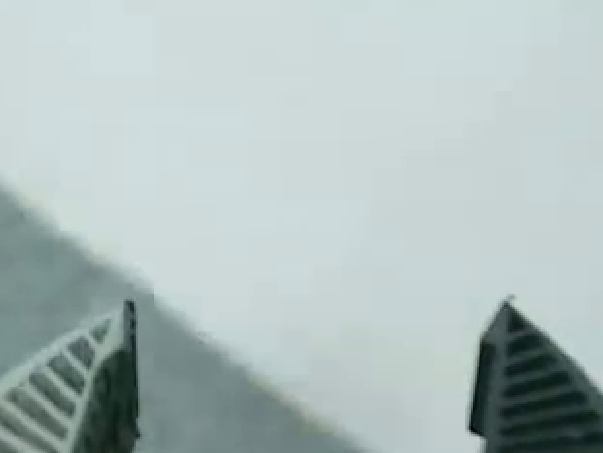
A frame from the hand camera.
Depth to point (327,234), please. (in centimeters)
59.0 centimeters
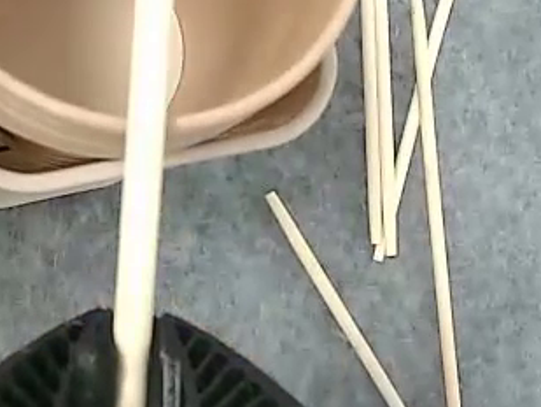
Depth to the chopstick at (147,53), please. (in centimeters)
12.5 centimeters
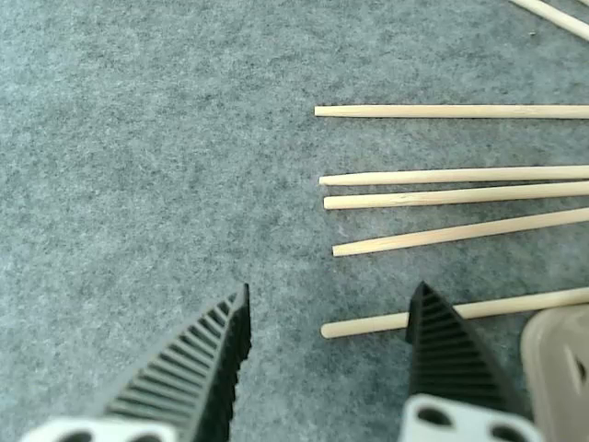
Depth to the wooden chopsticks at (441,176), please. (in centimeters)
16.3 centimeters
